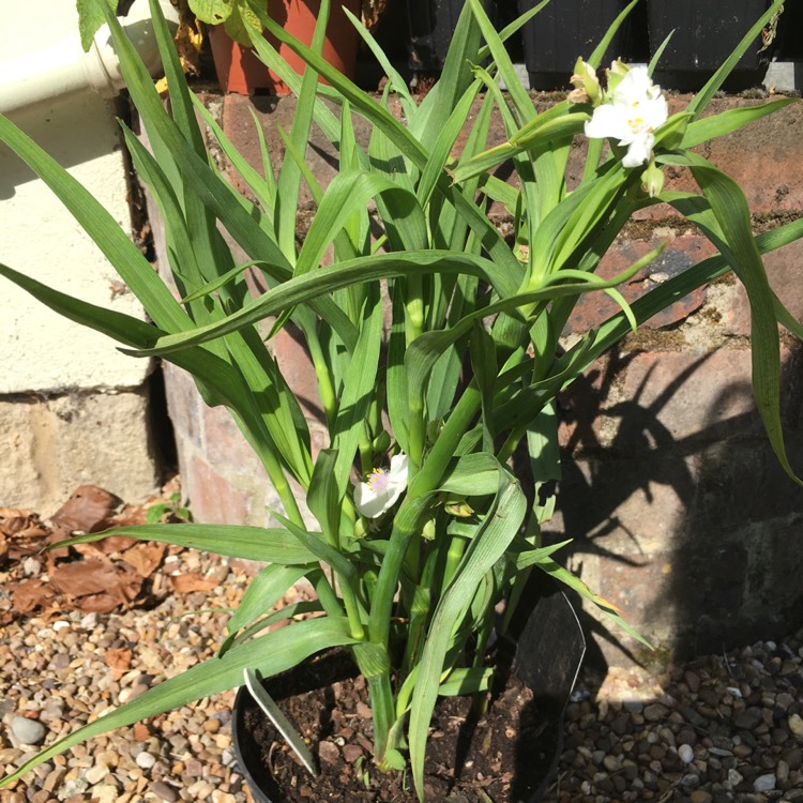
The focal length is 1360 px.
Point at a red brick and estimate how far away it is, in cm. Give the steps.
Location: (644, 279)
Edges: (563, 331), (711, 245)
Size in the image = sqrt((711 - 563)^2 + (331 - 245)^2) = 171 px
Real size: about 15.4 cm
Distance = focal length * real size / size in the image = 1360 * 15.4 / 171 = 122.5 cm
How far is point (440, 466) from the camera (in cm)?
95.0
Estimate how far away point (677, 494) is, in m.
1.334
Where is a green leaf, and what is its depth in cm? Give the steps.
Location: (335, 282)
Edges: (136, 352), (499, 266)
Size in the image = sqrt((499 - 136)^2 + (352 - 266)^2) = 373 px
Real size: about 21.7 cm
Distance = focal length * real size / size in the image = 1360 * 21.7 / 373 = 79.1 cm
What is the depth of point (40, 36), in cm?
135.8
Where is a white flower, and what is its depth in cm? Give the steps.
Location: (631, 116)
Edges: (622, 164), (645, 67)
Size in the image = sqrt((645 - 622)^2 + (164 - 67)^2) = 100 px
Real size: about 5.6 cm
Distance = focal length * real size / size in the image = 1360 * 5.6 / 100 = 76.2 cm
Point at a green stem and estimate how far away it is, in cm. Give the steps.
Location: (415, 394)
Edges: (413, 276), (418, 467)
Size in the image = sqrt((418 - 413)^2 + (467 - 276)^2) = 191 px
Real size: about 13.5 cm
Distance = focal length * real size / size in the image = 1360 * 13.5 / 191 = 96.1 cm
